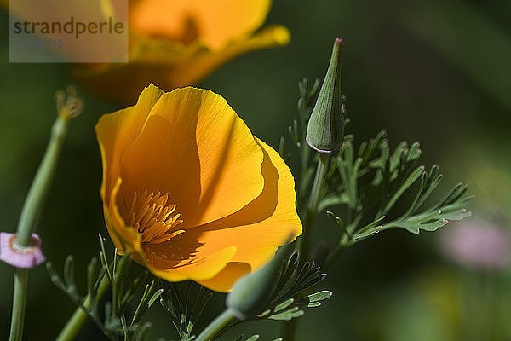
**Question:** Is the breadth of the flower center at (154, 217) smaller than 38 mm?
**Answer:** Yes.

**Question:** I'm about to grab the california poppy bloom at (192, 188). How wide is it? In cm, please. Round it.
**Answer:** 5 cm.

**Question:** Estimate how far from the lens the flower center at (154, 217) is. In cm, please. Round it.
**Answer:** 28 cm.

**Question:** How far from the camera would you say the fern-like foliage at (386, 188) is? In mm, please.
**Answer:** 300 mm.

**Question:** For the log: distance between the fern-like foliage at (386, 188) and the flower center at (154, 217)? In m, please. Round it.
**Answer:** 0.07 m.

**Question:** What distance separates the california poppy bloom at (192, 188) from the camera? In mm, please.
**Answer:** 282 mm.

